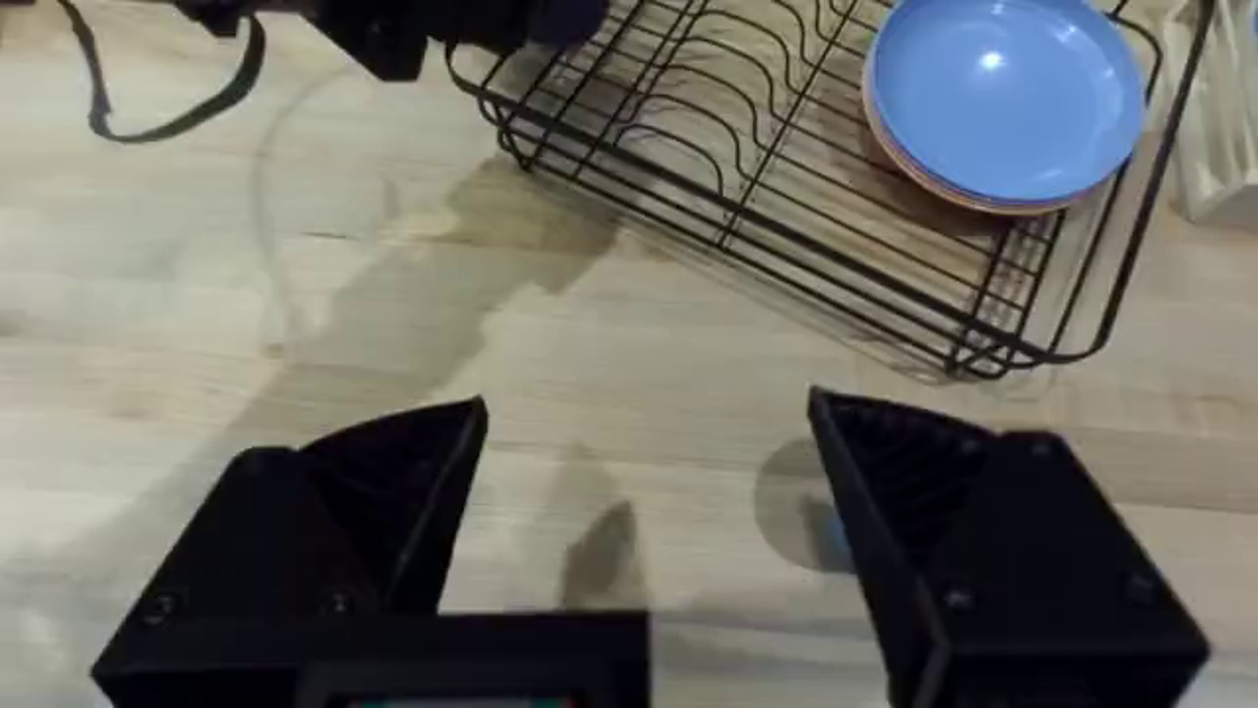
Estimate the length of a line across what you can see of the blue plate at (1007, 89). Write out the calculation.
Real size ≈ 16.9 cm
Edge pixels: (875, 101), (1143, 101)
Size in pixels = 1143 - 875 = 268 px
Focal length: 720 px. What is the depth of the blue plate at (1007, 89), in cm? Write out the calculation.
Distance = focal length · real size / size in pixels = 720 · 16.9 / 268 = 45.4 cm
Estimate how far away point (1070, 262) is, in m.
0.483
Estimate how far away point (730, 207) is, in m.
0.451
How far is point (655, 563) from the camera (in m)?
0.416
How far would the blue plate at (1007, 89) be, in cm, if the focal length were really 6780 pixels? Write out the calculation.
Distance = focal length · real size / size in pixels = 6780 · 16.9 / 268 = 427.5 cm
